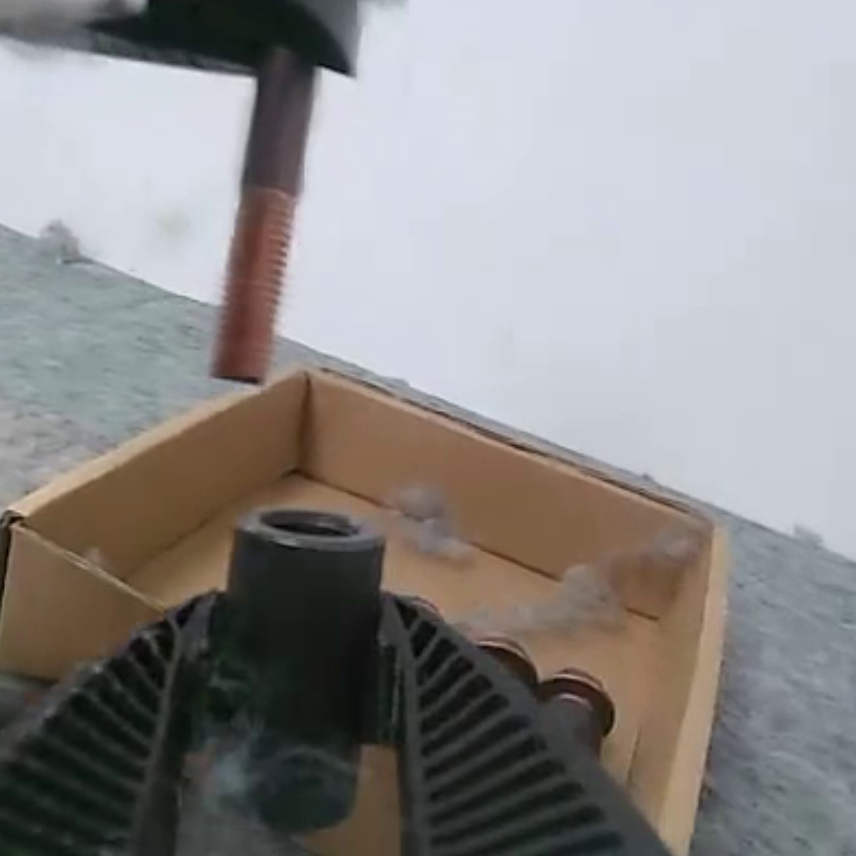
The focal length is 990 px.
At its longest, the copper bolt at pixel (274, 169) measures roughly 0.050 m.
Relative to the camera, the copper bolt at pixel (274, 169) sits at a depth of 0.153 m.
